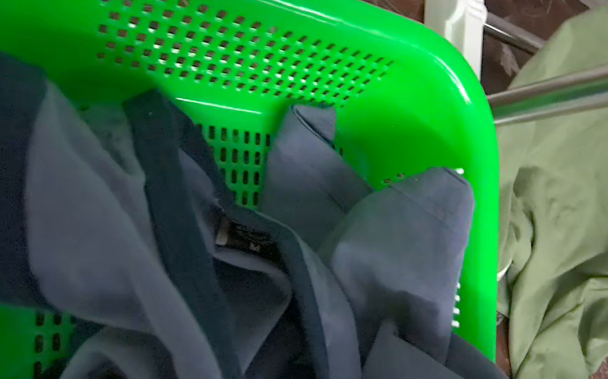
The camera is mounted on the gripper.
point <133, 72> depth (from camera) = 245 mm.
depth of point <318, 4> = 198 mm.
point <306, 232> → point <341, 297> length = 67 mm.
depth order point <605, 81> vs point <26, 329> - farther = Point <26, 329>.
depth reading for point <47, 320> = 241 mm.
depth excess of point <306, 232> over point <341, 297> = 60 mm.
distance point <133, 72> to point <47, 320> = 120 mm.
